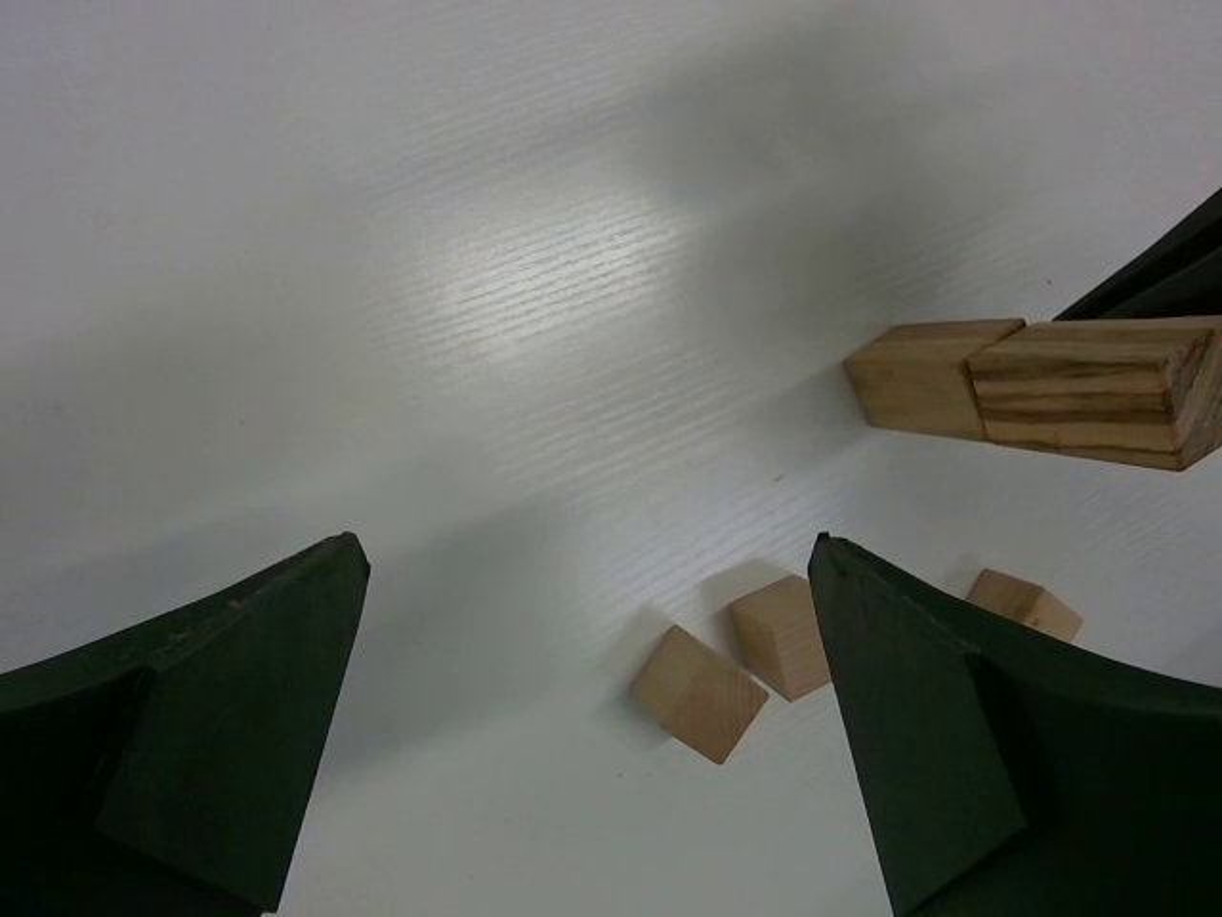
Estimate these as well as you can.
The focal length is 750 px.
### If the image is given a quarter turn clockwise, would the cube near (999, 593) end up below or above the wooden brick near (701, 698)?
Below

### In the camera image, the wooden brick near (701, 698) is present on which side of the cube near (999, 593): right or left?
Left

